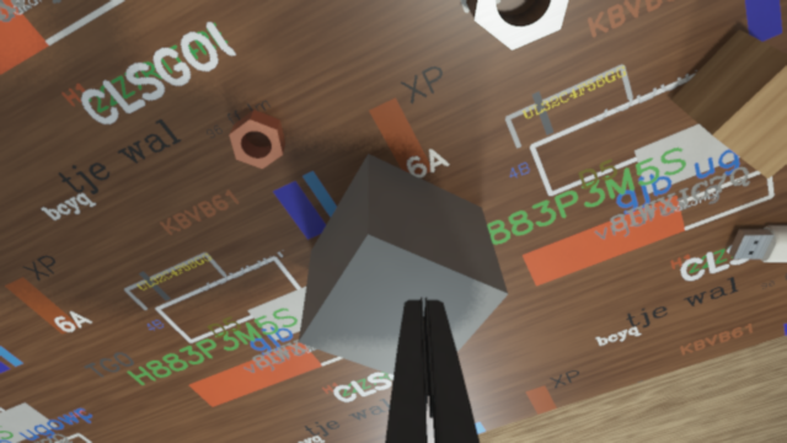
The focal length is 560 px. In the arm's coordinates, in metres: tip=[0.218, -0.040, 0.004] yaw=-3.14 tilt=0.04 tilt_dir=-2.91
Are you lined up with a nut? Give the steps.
Nut: at (252, 150)
Where the gripper would land: (419, 280)
Error right in the image: about -0.056 m
Error up in the image: about 0.021 m
Image right, in the arm's axes = (cos(yaw), sin(yaw)) = (cos(-3.14), sin(-3.14)) = (-1.000, -0.002)
Image up, in the arm's axes = (-sin(yaw), cos(yaw)) = (0.002, -1.000)
Move = error right * image right + error up * image up = -0.056 * (-1.000, -0.002) + 0.021 * (0.002, -1.000) = (0.056, -0.021) m
Goal = tip + move = (0.218, -0.040) + (0.056, -0.021) = (0.274, -0.061) m
Distance to move = sqrt(0.056^2 + (-0.021)^2) = 0.060 m
Lined up (within 0.02 m)? 0.060 >= 0.02, so no
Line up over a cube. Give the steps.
Cube: at (396, 262)
Where the gripper would land: (419, 280)
Error right in the image: about -0.007 m
Error up in the image: about 0.007 m
Image right, in the arm's axes = (cos(yaw), sin(yaw)) = (cos(-3.14), sin(-3.14)) = (-1.000, -0.002)
Image up, in the arm's axes = (-sin(yaw), cos(yaw)) = (0.002, -1.000)
Move = error right * image right + error up * image up = -0.007 * (-1.000, -0.002) + 0.007 * (0.002, -1.000) = (0.007, -0.007) m
Goal = tip + move = (0.218, -0.040) + (0.007, -0.007) = (0.225, -0.047) m
Distance to move = sqrt(0.007^2 + (-0.007)^2) = 0.010 m
Lined up to begin with (within 0.02 m)? 0.010 < 0.02, so yes
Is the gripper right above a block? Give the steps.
Block: at (743, 101)
Where the gripper would land: (419, 280)
Error right in the image: about 0.095 m
Error up in the image: about 0.049 m
Image right, in the arm's axes = (cos(yaw), sin(yaw)) = (cos(-3.14), sin(-3.14)) = (-1.000, -0.002)
Image up, in the arm's axes = (-sin(yaw), cos(yaw)) = (0.002, -1.000)
Move = error right * image right + error up * image up = 0.095 * (-1.000, -0.002) + 0.049 * (0.002, -1.000) = (-0.095, -0.049) m
Goal = tip + move = (0.218, -0.040) + (-0.095, -0.049) = (0.123, -0.089) m
Distance to move = sqrt((-0.095)^2 + (-0.049)^2) = 0.107 m
Lined up (within 0.02 m)? 0.107 >= 0.02, so no
